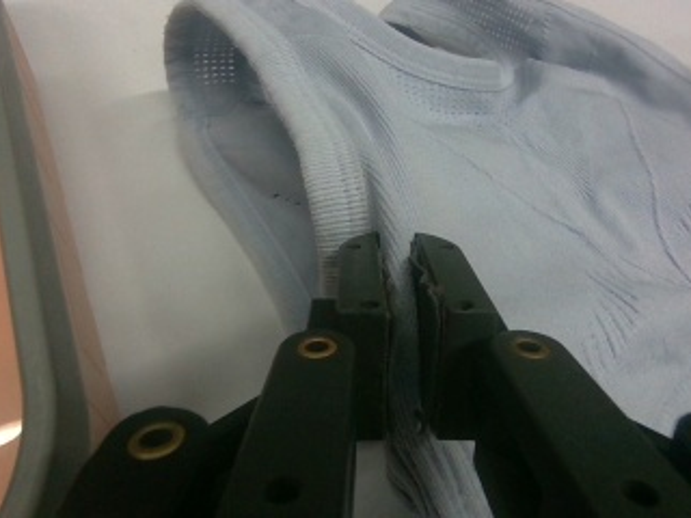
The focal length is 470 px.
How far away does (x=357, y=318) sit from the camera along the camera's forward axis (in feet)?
0.263

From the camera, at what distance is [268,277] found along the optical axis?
0.187 m

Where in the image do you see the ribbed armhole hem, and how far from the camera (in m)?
(331, 195), 0.127 m

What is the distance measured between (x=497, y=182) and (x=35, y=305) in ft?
0.611

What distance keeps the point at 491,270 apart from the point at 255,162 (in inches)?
4.26

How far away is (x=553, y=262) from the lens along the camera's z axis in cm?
19.4

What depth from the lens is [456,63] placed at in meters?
0.223

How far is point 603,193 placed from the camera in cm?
21.7

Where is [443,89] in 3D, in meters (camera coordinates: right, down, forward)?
(0.047, -0.081, 0.223)

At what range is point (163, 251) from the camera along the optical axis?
0.190 meters

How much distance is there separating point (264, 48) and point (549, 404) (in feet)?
0.442

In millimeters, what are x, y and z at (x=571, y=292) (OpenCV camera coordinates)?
(91, 14, 188)

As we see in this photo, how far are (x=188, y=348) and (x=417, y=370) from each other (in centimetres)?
10.4

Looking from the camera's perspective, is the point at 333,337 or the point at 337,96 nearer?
the point at 333,337

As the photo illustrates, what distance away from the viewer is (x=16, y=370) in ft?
0.520

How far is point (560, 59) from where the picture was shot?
243 millimetres

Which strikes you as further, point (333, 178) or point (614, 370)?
point (614, 370)

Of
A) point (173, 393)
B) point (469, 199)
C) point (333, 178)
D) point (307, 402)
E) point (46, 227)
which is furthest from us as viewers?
point (469, 199)
